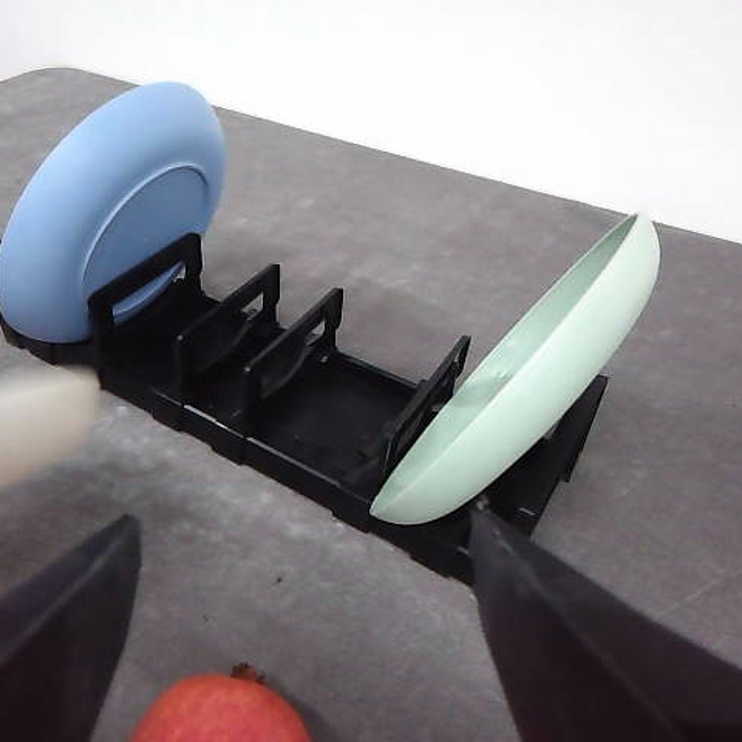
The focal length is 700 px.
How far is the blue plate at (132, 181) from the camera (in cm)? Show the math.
Real size: about 17.6 cm
Edge pixels: (1, 305), (212, 113)
Size in pixels = sqrt((212 - 1)^2 + (305 - 113)^2) = 285 px
Depth = focal length * real size / size in pixels = 700 * 17.6 / 285 = 43.2 cm
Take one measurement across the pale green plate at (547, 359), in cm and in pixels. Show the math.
Real size: about 16.8 cm
Edge pixels: (400, 523), (656, 239)
Size in pixels = sqrt((656 - 400)^2 + (523 - 239)^2) = 382 px
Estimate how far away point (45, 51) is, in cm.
99.7
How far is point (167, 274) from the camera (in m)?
0.52
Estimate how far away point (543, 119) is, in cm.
68.8
